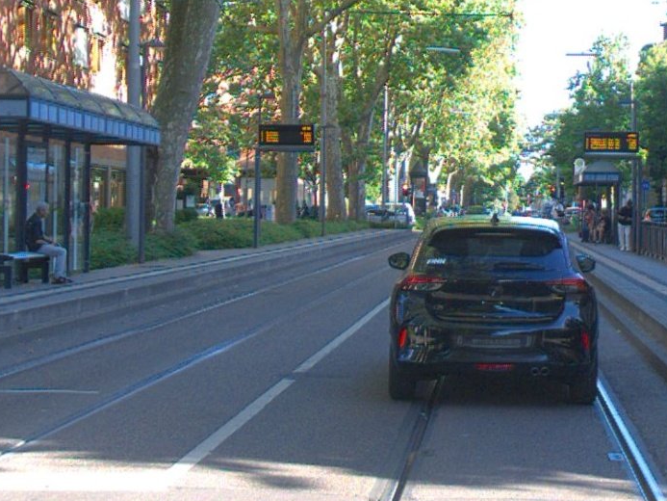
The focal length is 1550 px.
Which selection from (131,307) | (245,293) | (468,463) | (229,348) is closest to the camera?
(468,463)

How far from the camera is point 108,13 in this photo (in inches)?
3032

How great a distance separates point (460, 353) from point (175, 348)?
6.00 m

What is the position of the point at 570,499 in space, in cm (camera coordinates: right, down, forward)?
(127, 127, 827)

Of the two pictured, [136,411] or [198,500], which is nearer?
[198,500]

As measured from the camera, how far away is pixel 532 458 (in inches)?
378

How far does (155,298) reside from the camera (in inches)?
924

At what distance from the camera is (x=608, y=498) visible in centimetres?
835

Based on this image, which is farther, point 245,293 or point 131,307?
point 245,293

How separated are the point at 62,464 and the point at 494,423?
10.7ft

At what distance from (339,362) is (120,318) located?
6.66 m

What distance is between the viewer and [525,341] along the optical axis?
1158 centimetres

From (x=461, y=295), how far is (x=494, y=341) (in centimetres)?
44

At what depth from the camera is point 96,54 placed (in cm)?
7524

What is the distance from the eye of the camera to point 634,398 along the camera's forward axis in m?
12.5

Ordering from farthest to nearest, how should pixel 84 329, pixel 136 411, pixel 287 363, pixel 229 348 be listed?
pixel 84 329
pixel 229 348
pixel 287 363
pixel 136 411

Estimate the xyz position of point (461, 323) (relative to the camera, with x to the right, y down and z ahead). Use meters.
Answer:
(0.99, 0.53, 11.96)

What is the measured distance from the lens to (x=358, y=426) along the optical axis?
10.9 meters

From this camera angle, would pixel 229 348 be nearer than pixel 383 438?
No

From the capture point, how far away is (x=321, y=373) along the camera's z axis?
1425 centimetres

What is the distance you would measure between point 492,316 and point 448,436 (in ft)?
4.35

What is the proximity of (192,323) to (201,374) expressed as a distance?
6342 millimetres

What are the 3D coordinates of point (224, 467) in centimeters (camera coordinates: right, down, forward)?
(-63, 121, 919)
